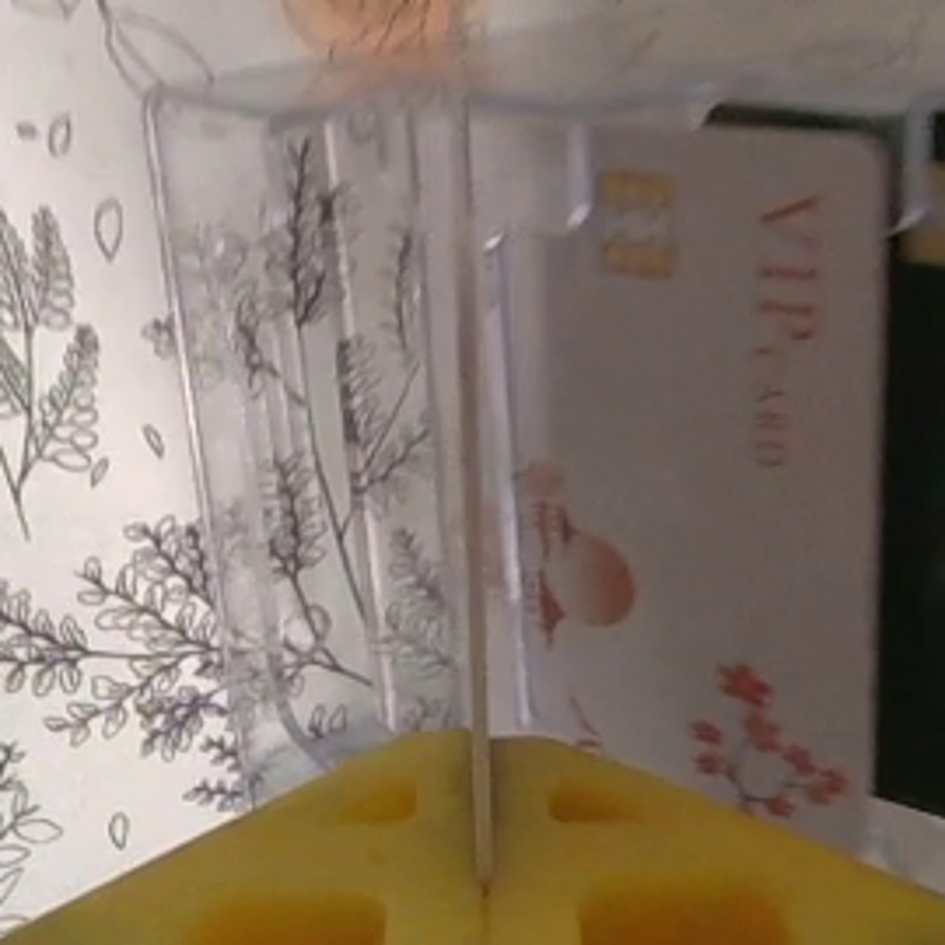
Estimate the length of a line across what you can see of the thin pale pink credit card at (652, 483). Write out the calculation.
Physical size: about 4.2 cm
Endpoints: (517, 480), (877, 490)
Size in the image = sqrt((877 - 517)^2 + (490 - 480)^2) = 360 px
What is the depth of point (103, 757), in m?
0.188
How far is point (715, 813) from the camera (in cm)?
7.7
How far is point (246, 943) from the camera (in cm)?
7.1
